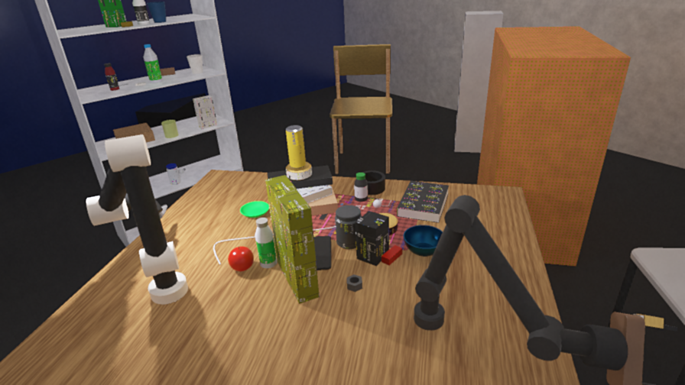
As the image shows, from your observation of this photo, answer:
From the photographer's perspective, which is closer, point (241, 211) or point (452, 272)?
point (452, 272)

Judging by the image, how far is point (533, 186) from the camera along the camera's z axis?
2.045 meters

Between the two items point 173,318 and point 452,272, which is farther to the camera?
point 452,272

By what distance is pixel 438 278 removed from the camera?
2.960 ft

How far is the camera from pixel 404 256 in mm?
1206

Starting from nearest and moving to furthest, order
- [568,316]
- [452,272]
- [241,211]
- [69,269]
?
[452,272], [241,211], [568,316], [69,269]

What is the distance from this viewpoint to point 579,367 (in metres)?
1.677

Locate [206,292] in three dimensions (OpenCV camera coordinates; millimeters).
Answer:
(-347, 255, 1113)

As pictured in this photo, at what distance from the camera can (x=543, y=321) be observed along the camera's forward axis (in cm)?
74.3

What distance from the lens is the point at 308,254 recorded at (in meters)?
1.005

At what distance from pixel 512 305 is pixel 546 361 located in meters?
0.213

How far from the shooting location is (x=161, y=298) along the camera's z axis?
41.97 inches

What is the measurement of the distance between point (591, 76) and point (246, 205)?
4.794ft

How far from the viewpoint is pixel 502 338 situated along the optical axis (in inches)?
36.93

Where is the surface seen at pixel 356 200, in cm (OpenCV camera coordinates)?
(4.8, 2.7, 148.7)

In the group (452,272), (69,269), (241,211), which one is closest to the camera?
(452,272)

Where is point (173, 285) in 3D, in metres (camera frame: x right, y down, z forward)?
(-0.421, 0.232, 1.088)

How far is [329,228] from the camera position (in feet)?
4.408

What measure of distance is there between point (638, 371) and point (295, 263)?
67.3 centimetres

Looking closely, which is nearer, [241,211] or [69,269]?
[241,211]

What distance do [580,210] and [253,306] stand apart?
167.6 cm

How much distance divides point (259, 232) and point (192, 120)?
69.26 inches

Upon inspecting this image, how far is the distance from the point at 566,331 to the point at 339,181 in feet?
3.301
